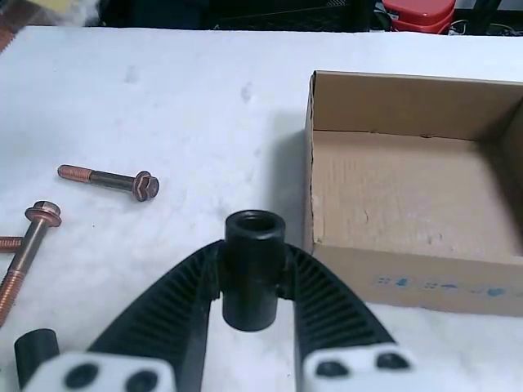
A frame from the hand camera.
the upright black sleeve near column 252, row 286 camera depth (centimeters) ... 12
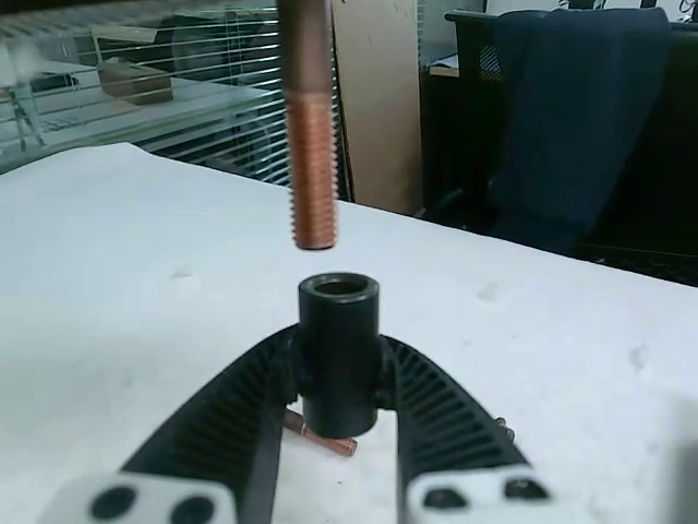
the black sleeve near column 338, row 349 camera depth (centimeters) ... 12
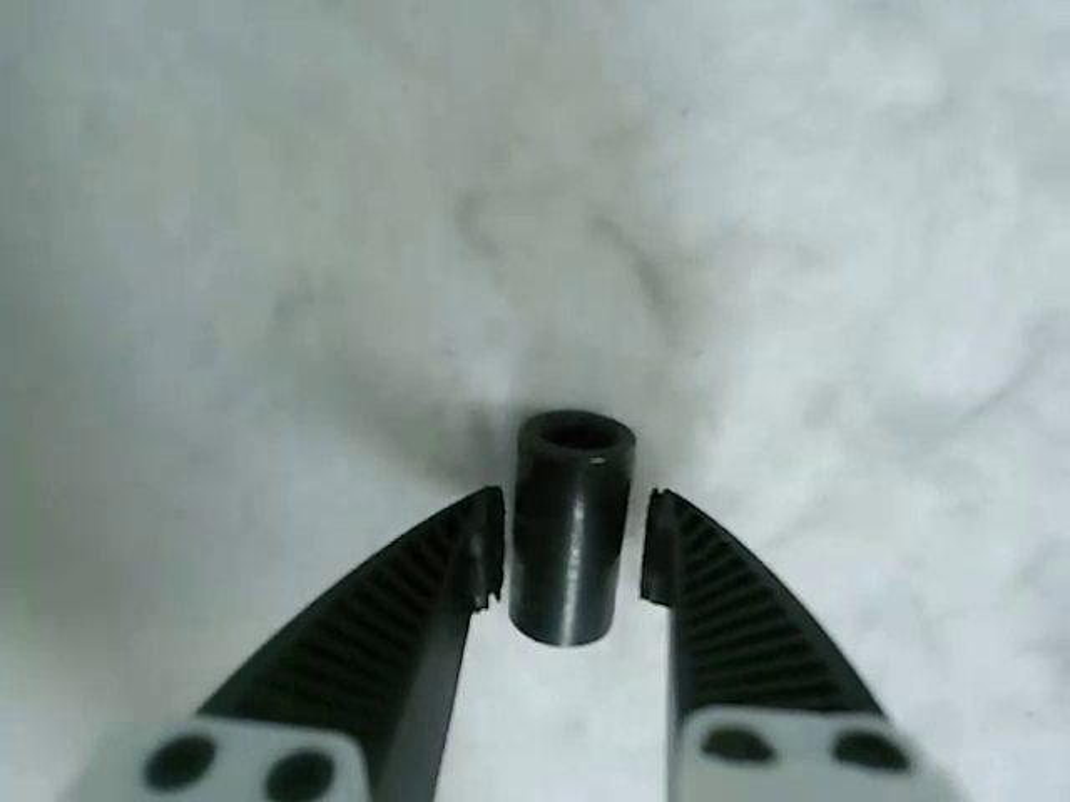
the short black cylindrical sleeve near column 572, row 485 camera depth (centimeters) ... 12
